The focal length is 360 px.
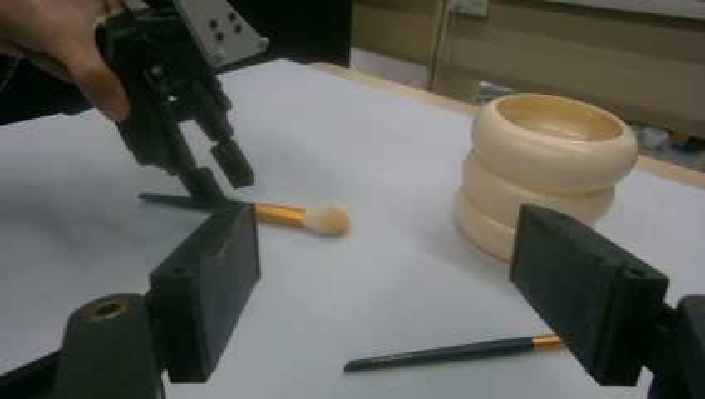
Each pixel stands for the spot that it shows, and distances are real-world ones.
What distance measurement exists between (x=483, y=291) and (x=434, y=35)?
5.468 feet

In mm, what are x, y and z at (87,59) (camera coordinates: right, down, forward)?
(-148, -79, 201)

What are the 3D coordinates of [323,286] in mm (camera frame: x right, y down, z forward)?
(-19, 59, 244)

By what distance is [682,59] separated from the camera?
47.11 inches

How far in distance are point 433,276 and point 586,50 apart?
1.499 metres

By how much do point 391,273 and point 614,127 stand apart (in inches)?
7.09

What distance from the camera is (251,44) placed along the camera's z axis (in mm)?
237

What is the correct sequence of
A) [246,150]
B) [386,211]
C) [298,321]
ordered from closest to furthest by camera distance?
[298,321], [386,211], [246,150]

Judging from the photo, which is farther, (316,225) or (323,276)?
(316,225)

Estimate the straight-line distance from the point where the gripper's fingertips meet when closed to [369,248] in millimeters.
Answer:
166

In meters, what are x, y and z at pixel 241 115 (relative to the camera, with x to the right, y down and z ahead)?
(-0.139, -0.106, 0.456)

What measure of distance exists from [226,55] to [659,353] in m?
0.232

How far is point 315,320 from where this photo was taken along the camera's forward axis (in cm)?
22.3

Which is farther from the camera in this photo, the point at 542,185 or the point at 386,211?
the point at 386,211

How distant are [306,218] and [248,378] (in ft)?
0.405

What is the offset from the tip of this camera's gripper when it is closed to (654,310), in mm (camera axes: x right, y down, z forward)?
(48, 14, -44)

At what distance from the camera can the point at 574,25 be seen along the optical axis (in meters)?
1.332

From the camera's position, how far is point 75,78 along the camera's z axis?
0.206m

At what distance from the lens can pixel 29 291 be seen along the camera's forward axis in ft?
0.758

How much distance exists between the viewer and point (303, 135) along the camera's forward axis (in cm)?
42.0

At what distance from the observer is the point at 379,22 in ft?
5.987

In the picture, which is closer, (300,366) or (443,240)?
(300,366)

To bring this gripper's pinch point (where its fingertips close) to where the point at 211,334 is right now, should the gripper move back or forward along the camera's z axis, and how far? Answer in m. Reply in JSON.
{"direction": "back", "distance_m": 0.042}

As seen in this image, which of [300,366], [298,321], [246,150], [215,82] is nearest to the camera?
[300,366]

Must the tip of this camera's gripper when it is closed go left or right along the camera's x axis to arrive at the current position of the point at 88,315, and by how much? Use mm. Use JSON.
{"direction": "left", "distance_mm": 53}

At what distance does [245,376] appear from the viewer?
0.193 m

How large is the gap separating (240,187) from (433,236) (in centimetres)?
16.7
